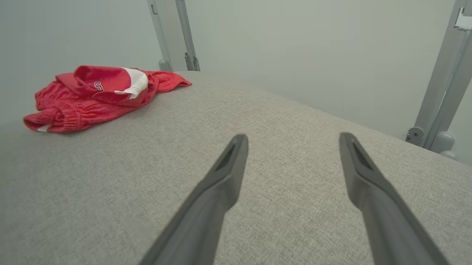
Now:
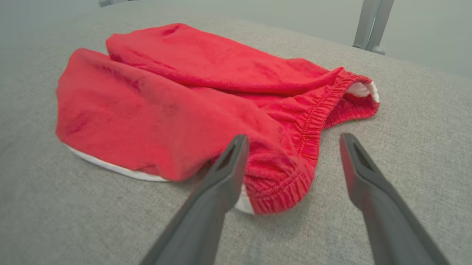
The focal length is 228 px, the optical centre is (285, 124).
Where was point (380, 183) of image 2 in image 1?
on the gripper
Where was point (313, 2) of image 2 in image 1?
[368, 79]
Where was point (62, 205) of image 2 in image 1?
out of view
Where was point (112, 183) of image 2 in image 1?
out of view
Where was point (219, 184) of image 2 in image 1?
on the gripper
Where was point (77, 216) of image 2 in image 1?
out of view
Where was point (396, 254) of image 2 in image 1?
on the gripper
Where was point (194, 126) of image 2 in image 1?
out of view
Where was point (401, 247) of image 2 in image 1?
on the gripper
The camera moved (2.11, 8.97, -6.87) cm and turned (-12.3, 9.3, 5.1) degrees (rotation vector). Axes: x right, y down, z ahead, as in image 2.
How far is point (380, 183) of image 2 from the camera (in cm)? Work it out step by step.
In image 1: it moves with the camera, so can't triangulate
Depth by eye ~ 8.0 cm
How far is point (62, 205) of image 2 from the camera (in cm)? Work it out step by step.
In image 1: out of view, so can't triangulate
Depth by eye ~ 16.4 cm
